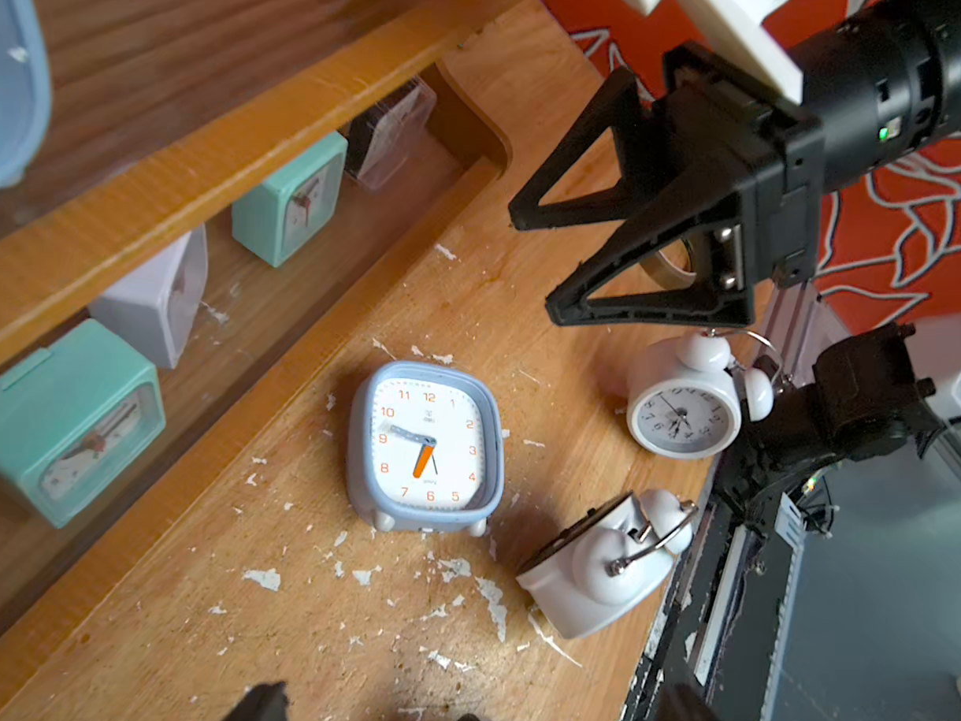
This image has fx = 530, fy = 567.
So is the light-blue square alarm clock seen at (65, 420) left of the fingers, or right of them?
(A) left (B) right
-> A
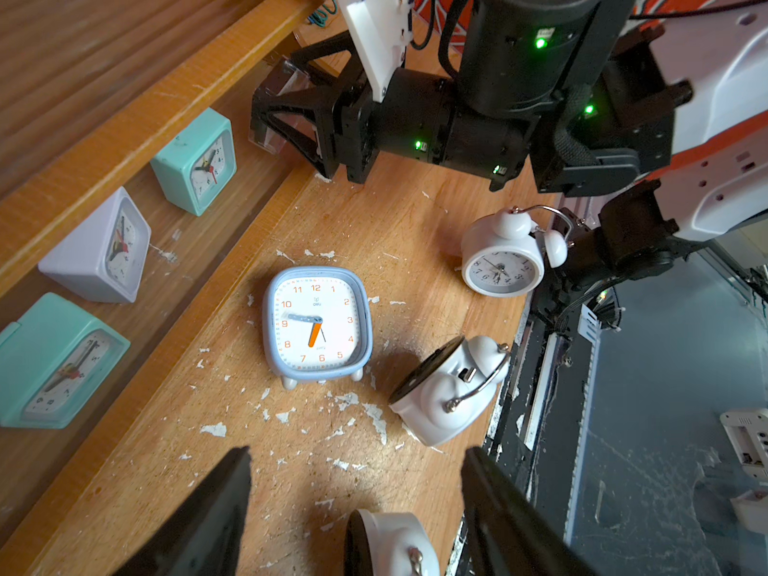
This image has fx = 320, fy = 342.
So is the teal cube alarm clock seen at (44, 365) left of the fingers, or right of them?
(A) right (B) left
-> B
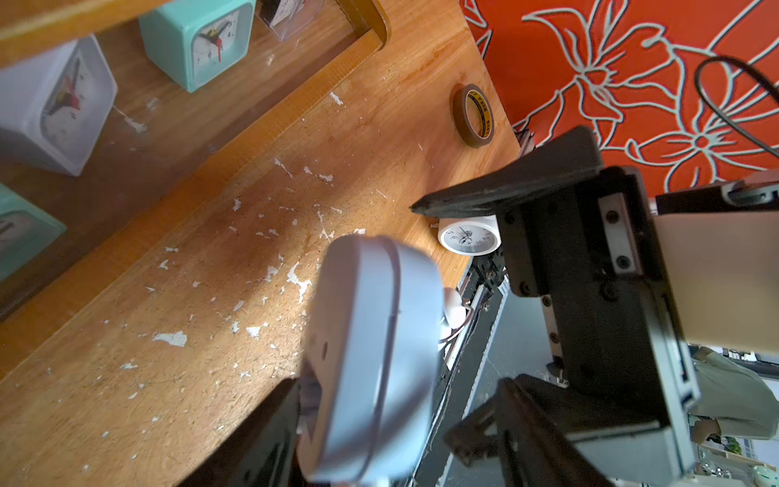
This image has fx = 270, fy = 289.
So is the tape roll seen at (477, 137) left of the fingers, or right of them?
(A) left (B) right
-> B
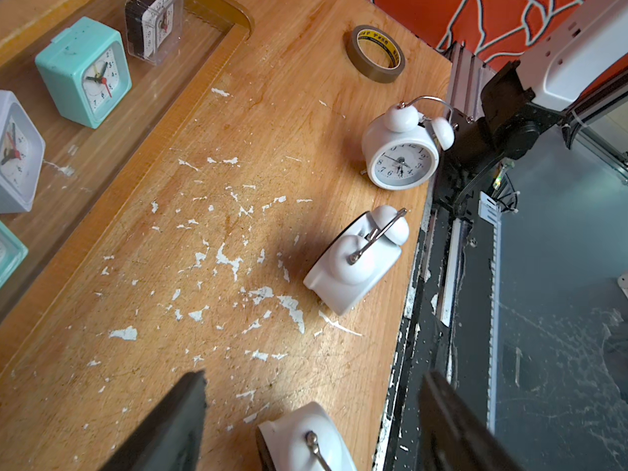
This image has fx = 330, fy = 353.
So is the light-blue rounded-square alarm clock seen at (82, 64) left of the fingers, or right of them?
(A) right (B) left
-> B
